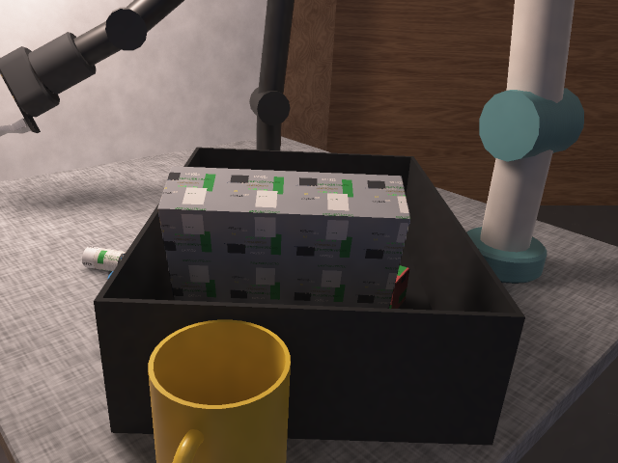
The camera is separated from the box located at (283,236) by 43.1cm.
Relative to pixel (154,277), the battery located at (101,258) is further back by 12.3cm.
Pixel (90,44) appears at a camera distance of 73.2cm.
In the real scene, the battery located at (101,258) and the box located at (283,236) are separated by 30.2cm, point to point.
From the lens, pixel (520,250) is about 67.3cm away.
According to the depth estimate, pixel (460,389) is 39.9cm from the camera.
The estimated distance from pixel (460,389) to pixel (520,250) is 32.8cm.
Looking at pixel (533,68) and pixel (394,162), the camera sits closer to pixel (533,68).
